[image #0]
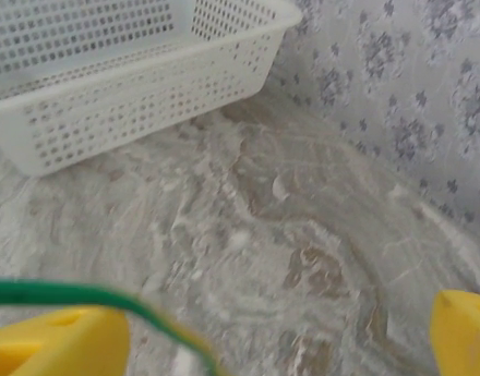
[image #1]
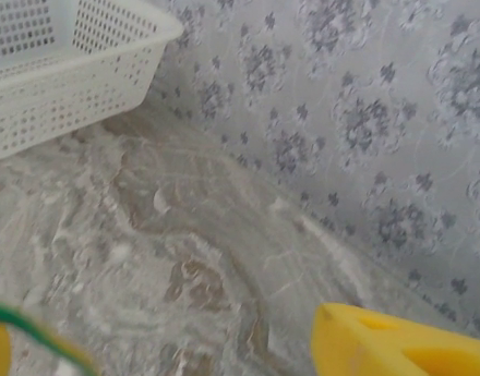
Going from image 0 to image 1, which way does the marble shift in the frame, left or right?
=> Left
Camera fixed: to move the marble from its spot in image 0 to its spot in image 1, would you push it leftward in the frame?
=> Yes
